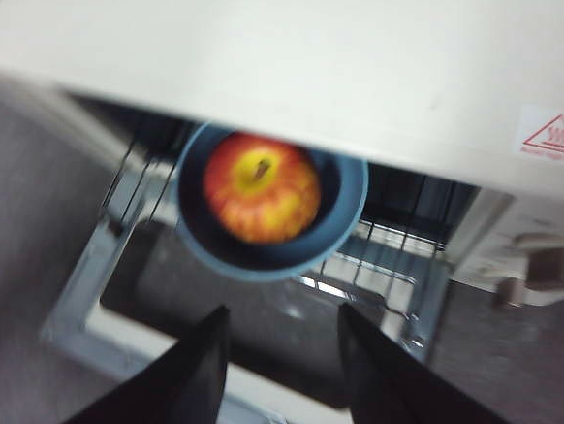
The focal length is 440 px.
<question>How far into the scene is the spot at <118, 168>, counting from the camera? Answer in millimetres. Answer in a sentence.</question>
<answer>Relative to the camera, the spot at <118, 168> sits at a depth of 370 mm.</answer>
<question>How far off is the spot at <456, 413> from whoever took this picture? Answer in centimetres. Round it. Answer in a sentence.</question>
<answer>Seen from the camera, the spot at <456, 413> lies at a depth of 7 cm.</answer>
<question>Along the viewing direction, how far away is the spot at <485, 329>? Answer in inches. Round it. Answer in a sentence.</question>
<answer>The spot at <485, 329> sits 13 in from the camera.</answer>
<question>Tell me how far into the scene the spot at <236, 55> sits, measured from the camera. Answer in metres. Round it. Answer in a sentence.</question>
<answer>The spot at <236, 55> appears at a camera distance of 0.20 m.</answer>
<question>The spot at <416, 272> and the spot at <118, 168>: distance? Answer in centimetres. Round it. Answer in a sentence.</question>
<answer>The distance of the spot at <416, 272> from the spot at <118, 168> is about 26 cm.</answer>
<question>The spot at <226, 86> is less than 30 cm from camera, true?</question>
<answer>yes</answer>
